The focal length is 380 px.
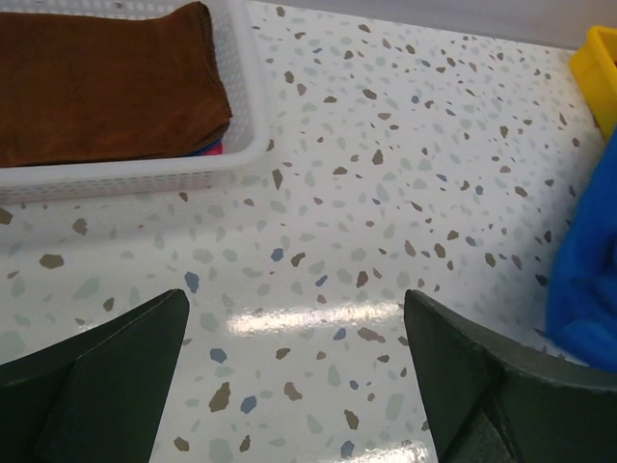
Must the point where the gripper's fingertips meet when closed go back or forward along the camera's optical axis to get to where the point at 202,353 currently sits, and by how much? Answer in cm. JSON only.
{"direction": "forward", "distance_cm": 19.3}

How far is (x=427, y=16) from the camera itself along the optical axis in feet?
2.049

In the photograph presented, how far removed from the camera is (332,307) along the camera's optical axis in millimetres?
390

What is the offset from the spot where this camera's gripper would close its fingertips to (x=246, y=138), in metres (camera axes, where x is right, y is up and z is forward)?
(-0.052, 0.110, 0.185)

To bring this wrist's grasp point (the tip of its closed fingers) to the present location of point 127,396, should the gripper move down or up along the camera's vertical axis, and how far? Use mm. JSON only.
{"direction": "down", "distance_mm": 19}

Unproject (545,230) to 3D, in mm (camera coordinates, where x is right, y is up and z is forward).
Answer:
(317, 6, 512)

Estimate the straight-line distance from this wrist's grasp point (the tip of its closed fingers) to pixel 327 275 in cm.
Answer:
25.5

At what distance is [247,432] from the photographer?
0.327 meters

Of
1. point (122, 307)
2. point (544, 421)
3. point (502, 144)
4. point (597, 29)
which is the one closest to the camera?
point (544, 421)

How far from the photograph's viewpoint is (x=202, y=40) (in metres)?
0.374

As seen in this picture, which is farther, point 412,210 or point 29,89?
point 412,210

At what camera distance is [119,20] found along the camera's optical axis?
383 millimetres

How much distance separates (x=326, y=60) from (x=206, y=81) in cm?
21.5

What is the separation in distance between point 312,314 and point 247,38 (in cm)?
27.8

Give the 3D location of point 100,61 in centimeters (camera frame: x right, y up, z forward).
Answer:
(-21.0, 17.0, 36.5)

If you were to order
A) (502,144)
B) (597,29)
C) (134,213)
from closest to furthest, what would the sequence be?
(134,213) → (502,144) → (597,29)

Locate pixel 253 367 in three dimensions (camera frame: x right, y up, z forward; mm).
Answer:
(-57, -124, 348)

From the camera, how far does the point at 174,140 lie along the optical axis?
0.353 metres

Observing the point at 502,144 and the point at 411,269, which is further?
the point at 502,144

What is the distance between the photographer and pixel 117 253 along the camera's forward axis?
0.352m

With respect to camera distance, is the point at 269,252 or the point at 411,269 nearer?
the point at 269,252

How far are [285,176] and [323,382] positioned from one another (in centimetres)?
22.5

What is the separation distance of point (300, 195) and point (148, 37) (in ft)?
0.746

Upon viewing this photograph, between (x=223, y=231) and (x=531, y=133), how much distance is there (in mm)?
496

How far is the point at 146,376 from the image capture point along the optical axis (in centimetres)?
11.0

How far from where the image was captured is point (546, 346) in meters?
0.442

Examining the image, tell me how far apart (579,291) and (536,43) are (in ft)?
1.717
